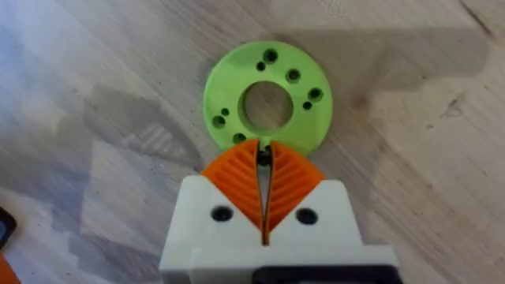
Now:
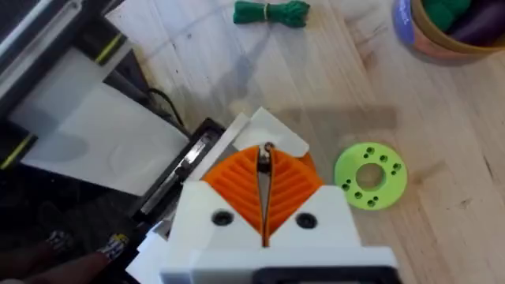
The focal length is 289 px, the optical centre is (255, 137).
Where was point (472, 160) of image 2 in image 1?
[440, 21]
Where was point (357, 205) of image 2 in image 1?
hidden
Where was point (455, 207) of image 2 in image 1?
[443, 117]
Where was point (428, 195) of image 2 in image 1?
[388, 117]
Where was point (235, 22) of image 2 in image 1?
out of view
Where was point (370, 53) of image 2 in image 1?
out of view
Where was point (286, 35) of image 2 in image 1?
out of view
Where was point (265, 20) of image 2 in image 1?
out of view
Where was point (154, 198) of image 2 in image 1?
out of view
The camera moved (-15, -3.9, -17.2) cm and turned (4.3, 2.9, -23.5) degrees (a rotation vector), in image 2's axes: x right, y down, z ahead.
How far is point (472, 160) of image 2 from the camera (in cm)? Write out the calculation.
In image 1: (440, 21)
Lens distortion: small
Without the rotation = (440, 21) rotated by (-4.3, -2.9, 23.5) degrees = (442, 124)
Parallax in y = 124 - 160 = -36 px
Pixels from centre = 124 - 137 = -13 px
Depth = (focal length * move down - pixels from centre * move ahead) / parallax = (289 * (-3.9) - (-13) * (-17.2)) / (-36) = (-1127.1 - 223.6) / (-36) = -1350.7 / (-36) = 37.5 cm
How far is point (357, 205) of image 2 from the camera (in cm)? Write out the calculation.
In image 1: hidden, so can't triangulate
Depth by eye ~ 38.5 cm
